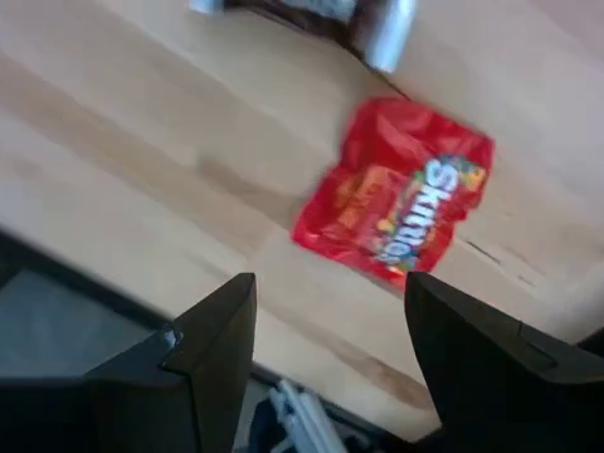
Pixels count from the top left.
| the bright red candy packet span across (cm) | 6 |
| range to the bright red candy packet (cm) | 18 |
